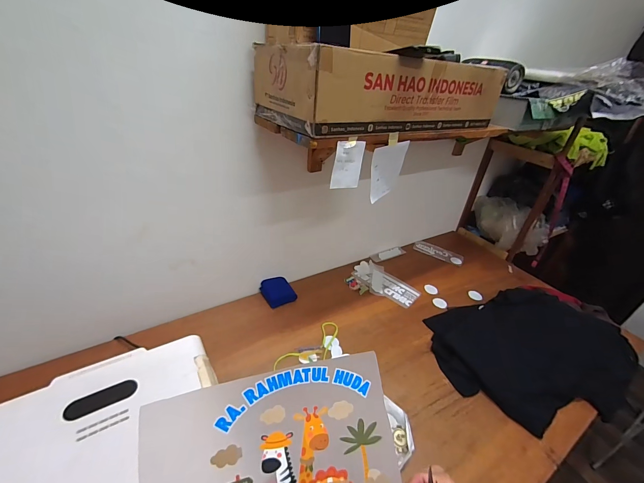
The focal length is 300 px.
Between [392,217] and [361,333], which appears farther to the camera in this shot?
[392,217]

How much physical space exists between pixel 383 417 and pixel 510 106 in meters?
1.031

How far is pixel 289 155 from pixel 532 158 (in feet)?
3.728

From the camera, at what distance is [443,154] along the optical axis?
1.390 metres

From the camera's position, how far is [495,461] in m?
0.732

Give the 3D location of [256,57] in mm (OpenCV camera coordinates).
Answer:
(-156, -438, 702)

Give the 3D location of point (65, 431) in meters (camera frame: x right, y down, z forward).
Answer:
(-0.472, 0.351, 0.543)

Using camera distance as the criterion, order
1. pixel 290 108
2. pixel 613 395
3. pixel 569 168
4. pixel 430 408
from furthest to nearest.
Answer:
pixel 569 168
pixel 613 395
pixel 430 408
pixel 290 108

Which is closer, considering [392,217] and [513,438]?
[513,438]

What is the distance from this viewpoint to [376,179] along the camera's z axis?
754 mm

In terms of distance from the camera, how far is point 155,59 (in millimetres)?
659

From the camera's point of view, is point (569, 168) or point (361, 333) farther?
point (569, 168)

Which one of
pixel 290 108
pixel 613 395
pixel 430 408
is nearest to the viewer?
pixel 290 108

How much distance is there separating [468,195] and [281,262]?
1.168 m

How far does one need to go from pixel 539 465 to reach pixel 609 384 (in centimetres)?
41.9

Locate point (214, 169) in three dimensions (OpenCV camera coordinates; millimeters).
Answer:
(-323, -218, 887)

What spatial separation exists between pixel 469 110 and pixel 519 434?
888 mm

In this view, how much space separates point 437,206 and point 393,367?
947 mm

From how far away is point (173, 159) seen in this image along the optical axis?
80.8 cm

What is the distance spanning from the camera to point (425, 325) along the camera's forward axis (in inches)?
42.91

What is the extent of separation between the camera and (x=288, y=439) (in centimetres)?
25.9

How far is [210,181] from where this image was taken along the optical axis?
0.898m

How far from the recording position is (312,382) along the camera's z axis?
27.0cm
